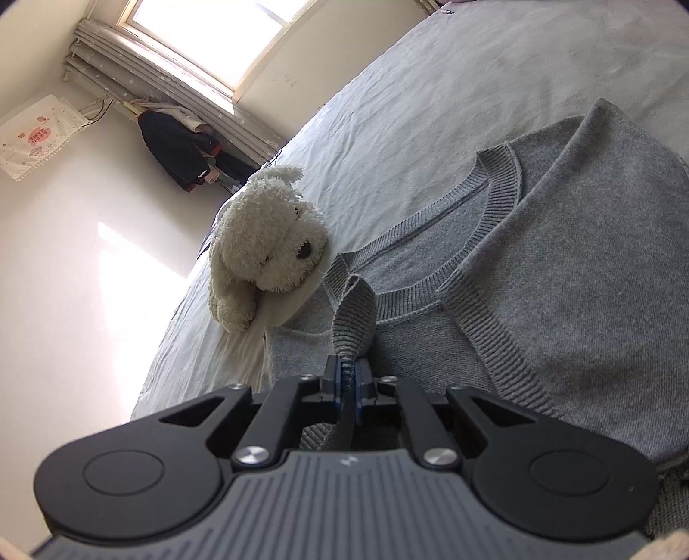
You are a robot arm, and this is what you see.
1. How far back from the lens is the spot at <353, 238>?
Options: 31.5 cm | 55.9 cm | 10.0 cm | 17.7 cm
31.5 cm
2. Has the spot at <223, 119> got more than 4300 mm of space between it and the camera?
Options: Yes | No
No
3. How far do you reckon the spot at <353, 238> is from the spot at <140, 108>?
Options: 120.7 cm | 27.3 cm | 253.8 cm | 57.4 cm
253.8 cm
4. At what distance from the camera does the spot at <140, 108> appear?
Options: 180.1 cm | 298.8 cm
180.1 cm
